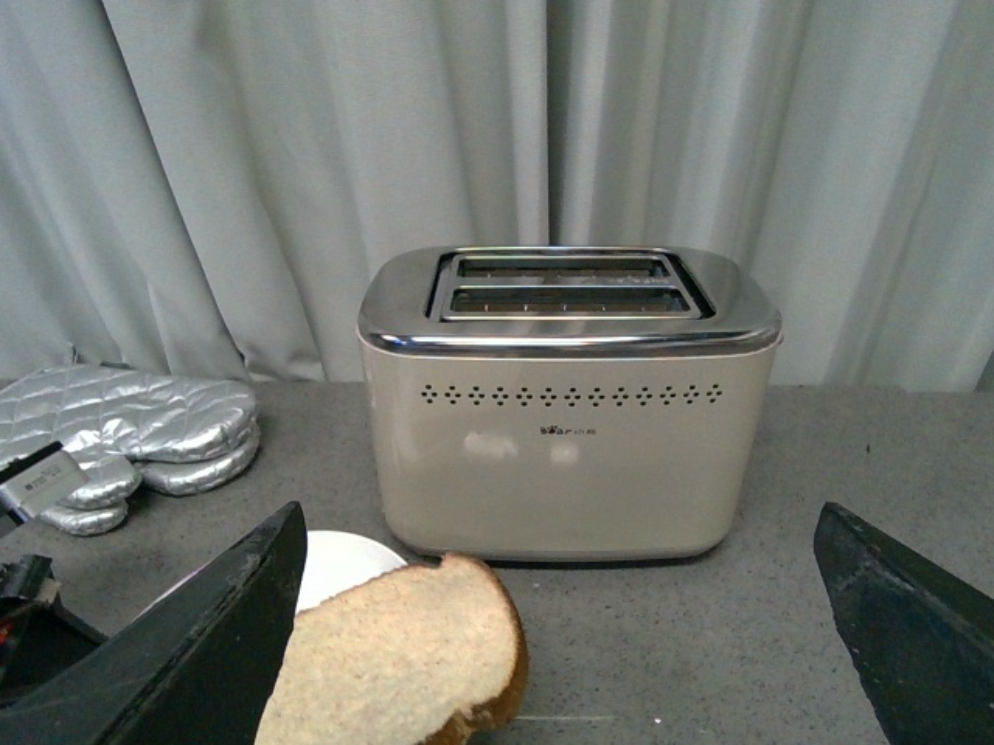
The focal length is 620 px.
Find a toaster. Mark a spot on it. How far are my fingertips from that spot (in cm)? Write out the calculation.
Where the fingertips would meet: at (546, 518), depth ≈ 10.0 cm
Toaster: at (567, 419), depth ≈ 35.8 cm
Forward = object depth − fingertip depth = 35.8 − 10.0 = 25.8 cm
Right of the fingertips ≈ 3.2 cm
Down from the fingertips ≈ 0.1 cm
Distance = √(forward² + right² + down²) = √(25.8² + 3.2² + 0.1²) = 26.0 cm
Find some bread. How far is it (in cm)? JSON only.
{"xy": [403, 652], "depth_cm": 28.7}
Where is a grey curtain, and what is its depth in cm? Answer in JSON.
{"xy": [468, 140], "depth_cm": 53.0}
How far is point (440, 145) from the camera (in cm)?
51.1
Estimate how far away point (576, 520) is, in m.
0.399
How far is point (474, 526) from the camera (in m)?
0.407
